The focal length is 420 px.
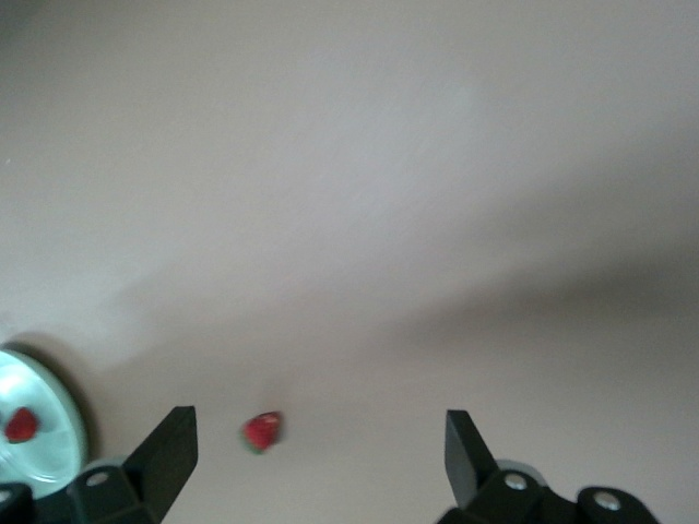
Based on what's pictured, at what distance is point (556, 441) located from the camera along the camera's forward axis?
0.306 meters

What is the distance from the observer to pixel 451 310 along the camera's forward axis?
310 mm

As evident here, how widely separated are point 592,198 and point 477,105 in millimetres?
94

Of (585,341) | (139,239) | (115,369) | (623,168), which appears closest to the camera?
(623,168)

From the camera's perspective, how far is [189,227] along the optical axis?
0.365 metres

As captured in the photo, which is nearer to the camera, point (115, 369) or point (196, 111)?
point (196, 111)

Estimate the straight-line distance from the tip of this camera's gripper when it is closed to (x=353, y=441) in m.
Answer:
0.217

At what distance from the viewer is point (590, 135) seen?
0.853ft

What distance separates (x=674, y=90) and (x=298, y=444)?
37.8 centimetres

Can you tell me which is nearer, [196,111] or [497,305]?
[497,305]

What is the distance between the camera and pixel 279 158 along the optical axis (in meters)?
0.326

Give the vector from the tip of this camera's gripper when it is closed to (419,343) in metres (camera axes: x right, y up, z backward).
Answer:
(0.062, -0.001, -0.159)

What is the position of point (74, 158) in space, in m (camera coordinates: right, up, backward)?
(-0.258, 0.097, -0.389)

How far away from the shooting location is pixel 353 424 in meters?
0.356

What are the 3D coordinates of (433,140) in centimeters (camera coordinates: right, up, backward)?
(5.5, 8.5, -28.9)

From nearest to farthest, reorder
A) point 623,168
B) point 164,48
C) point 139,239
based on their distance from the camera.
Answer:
point 623,168 → point 164,48 → point 139,239

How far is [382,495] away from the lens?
362mm

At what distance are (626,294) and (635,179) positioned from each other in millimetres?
73

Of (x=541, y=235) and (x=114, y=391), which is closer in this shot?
(x=541, y=235)

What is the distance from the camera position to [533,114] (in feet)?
0.877

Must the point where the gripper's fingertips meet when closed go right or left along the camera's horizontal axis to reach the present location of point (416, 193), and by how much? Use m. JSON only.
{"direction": "right", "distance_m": 0.056}

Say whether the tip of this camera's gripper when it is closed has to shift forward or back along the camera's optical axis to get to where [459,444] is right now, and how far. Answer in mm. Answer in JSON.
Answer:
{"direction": "back", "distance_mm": 38}

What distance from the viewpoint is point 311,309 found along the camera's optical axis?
0.345 meters

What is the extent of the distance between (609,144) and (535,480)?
229 millimetres

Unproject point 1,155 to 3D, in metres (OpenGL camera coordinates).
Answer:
(-0.348, 0.107, -0.416)

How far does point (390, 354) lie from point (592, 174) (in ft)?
0.619

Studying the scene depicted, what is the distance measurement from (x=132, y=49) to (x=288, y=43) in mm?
142
